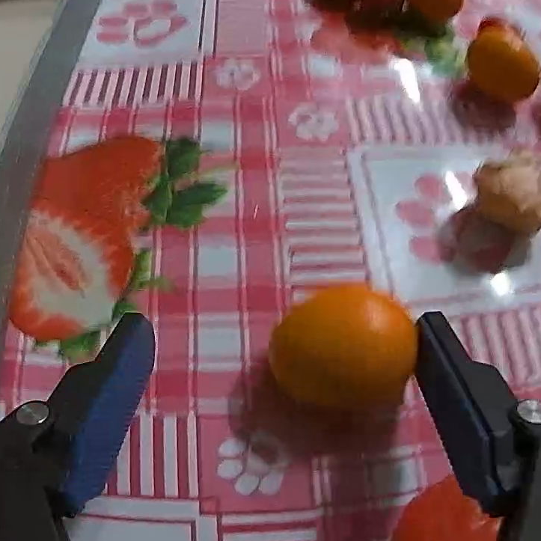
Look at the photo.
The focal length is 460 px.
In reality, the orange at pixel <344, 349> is 3.6 centimetres wide.
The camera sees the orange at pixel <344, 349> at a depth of 10.0 centimetres.
